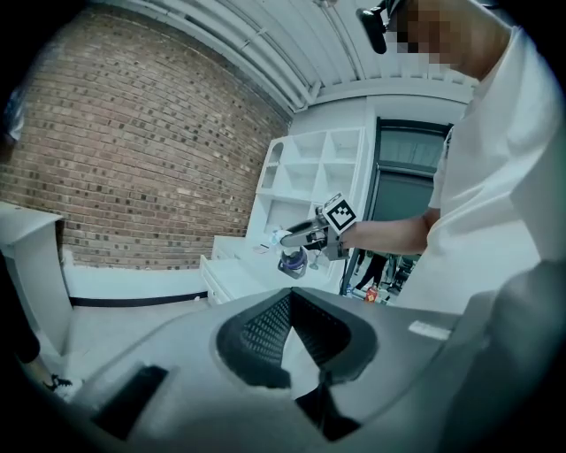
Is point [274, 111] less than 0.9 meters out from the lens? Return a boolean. false
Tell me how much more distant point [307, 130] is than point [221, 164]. roughly 0.373 meters
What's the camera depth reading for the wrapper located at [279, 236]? roughly 0.345 meters
